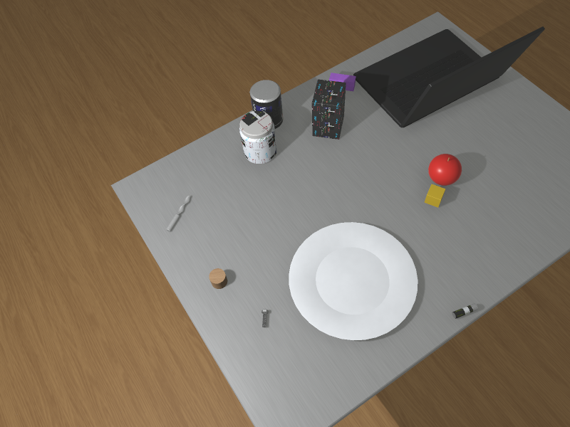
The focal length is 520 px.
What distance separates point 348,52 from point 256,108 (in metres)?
1.45

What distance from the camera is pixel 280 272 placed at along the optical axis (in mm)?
1112

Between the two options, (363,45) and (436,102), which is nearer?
(436,102)

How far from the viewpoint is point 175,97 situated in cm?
245.2

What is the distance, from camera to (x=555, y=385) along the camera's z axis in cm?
169.1

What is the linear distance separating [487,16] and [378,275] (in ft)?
6.78

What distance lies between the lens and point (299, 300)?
3.481ft

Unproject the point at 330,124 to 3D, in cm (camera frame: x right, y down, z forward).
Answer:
(11.0, -21.5, 124.5)

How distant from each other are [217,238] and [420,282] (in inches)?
17.68

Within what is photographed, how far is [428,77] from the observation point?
136.2 cm

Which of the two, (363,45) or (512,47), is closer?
(512,47)

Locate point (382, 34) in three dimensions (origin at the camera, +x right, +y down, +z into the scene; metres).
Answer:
(0.490, -0.896, 2.594)

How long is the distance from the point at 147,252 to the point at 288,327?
112.9 cm

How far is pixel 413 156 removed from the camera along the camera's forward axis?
4.097 ft

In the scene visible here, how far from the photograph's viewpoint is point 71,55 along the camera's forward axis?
264.5cm

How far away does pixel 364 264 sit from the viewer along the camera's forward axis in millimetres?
1105

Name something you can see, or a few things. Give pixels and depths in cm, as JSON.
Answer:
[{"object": "box", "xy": [328, 109], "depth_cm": 120.2}, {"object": "laptop", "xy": [430, 64], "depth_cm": 138.5}, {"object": "block", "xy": [344, 78], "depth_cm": 134.9}]
